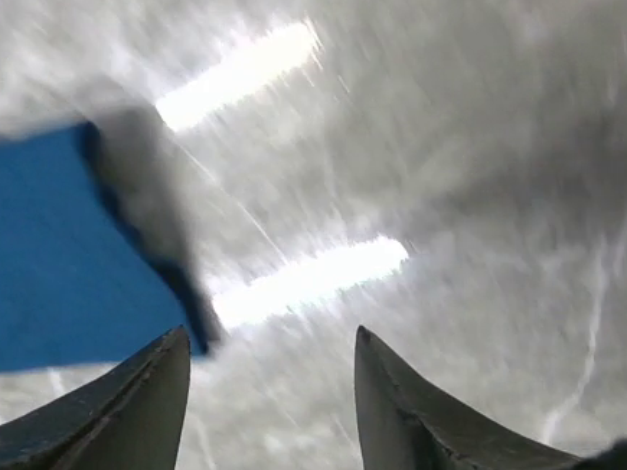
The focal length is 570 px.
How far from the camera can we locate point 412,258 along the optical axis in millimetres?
195

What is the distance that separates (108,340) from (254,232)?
0.090 m

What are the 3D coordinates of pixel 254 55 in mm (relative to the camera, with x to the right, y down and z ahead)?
(-19, -58, 187)

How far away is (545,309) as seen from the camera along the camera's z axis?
0.615 feet

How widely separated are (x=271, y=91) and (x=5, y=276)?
0.484 feet

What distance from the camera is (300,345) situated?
218 mm

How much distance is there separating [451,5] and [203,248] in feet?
0.388

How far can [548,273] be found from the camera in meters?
0.184

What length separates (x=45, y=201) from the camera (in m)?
0.214

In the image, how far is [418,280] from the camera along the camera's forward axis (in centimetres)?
19.6

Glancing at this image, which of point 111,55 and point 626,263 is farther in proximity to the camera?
point 111,55

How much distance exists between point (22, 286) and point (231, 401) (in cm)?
10.6

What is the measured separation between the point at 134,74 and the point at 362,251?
10.1cm

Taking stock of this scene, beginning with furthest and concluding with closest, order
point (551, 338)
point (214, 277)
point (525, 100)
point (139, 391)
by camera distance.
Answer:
point (214, 277) > point (551, 338) > point (525, 100) > point (139, 391)

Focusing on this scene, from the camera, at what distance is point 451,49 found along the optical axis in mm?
171

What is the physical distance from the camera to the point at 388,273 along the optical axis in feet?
0.652

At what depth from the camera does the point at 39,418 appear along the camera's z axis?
0.085 m

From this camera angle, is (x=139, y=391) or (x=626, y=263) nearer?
(x=139, y=391)

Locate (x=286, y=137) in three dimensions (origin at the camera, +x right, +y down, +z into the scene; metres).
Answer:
(-0.009, -0.032, 0.193)

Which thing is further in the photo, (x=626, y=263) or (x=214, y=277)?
(x=214, y=277)

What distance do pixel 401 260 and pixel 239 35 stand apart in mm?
91

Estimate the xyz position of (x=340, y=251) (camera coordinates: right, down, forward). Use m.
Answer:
(0.009, 0.006, 0.201)

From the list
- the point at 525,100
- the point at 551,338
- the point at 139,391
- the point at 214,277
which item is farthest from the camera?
the point at 214,277
